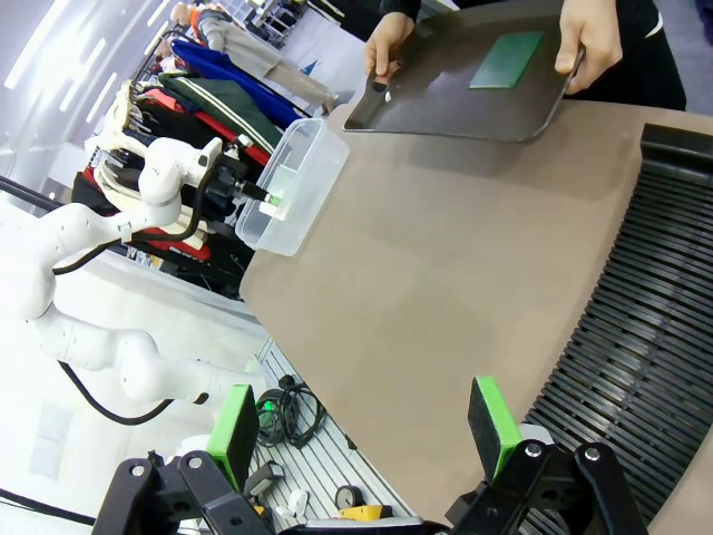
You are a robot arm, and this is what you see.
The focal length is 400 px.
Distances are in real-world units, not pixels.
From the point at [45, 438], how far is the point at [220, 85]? 68.5 inches.
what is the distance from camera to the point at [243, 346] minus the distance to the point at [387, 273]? 51.3 inches.
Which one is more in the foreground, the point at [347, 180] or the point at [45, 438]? The point at [347, 180].
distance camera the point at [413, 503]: 17.9 inches.
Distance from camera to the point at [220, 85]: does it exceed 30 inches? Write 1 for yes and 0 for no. 1
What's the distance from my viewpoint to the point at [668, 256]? 12.4 inches.
